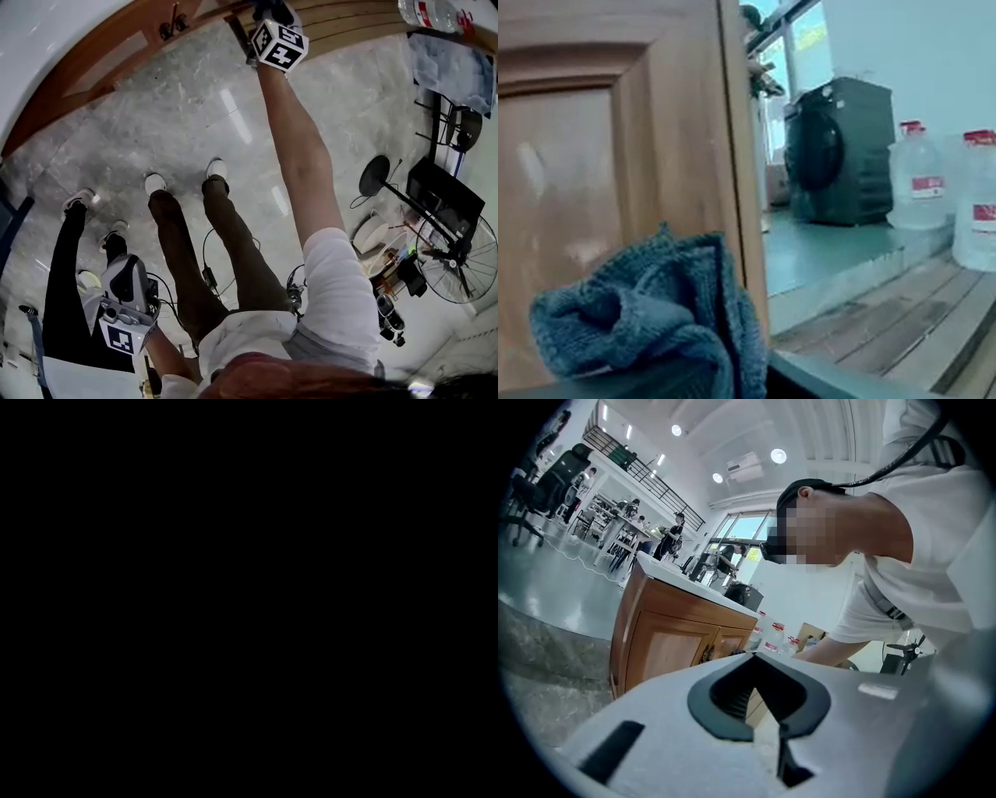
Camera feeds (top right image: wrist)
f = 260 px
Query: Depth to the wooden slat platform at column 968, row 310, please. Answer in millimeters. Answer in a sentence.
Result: The range from the camera to the wooden slat platform at column 968, row 310 is 539 millimeters.
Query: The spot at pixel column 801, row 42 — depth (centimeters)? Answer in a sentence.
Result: The spot at pixel column 801, row 42 is at a depth of 316.2 centimeters.
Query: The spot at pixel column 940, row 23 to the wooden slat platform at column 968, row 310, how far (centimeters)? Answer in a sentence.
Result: A straight line from the spot at pixel column 940, row 23 to the wooden slat platform at column 968, row 310 would be 201.8 centimeters long.
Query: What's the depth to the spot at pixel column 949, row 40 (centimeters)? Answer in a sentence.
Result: The distance from the camera to the spot at pixel column 949, row 40 is 148.4 centimeters.
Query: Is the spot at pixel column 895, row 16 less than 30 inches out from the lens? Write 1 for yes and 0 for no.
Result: 0
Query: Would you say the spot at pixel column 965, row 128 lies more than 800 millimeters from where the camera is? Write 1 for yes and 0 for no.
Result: 1
